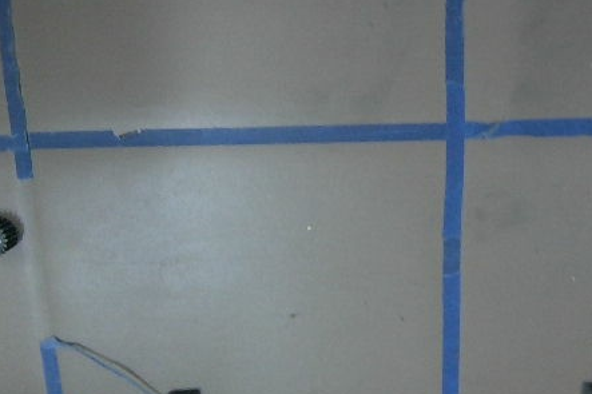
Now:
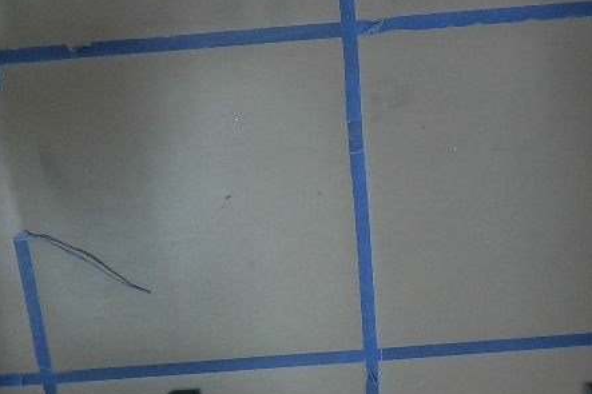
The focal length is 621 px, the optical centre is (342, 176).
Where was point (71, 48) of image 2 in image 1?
[118, 135]
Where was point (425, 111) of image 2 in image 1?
[540, 233]
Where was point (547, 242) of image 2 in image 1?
out of view
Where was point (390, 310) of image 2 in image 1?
out of view
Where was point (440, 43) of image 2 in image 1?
[567, 154]
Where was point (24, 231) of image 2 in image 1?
[53, 338]
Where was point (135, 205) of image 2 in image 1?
[183, 317]
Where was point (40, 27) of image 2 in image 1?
[83, 108]
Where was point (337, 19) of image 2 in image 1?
[442, 119]
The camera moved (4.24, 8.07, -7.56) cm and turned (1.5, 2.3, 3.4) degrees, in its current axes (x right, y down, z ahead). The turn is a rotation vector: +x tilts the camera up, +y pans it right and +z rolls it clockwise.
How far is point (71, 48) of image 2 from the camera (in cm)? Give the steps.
Match in image 1: (118, 135)
Lens distortion: small
Without the rotation = (118, 135) rotated by (-1.5, -2.3, -3.4) degrees = (88, 165)
Disparity in y = 165 − 48 = 117 px
Pixels from centre = 165 − 176 = -11 px
Depth = (focal length × move down − pixels from centre × move ahead) / disparity = (621 × 8.07 − (-11) × (-7.56)) / 117 = (5011.47 − 83.16) / 117 = 4928.31 / 117 = 42.1 cm
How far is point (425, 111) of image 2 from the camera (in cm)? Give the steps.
Match in image 1: (540, 233)
Lens distortion: small
Without the rotation = (540, 233) rotated by (-1.5, -2.3, -3.4) degrees = (517, 238)
Disparity in y = 238 − 111 = 127 px
Pixels from centre = 238 − 176 = 62 px
Depth = (focal length × move down − pixels from centre × move ahead) / disparity = (621 × 8.07 − 62 × (-7.56)) / 127 = (5011.47 − (-468.72)) / 127 = 5480.19 / 127 = 43.2 cm
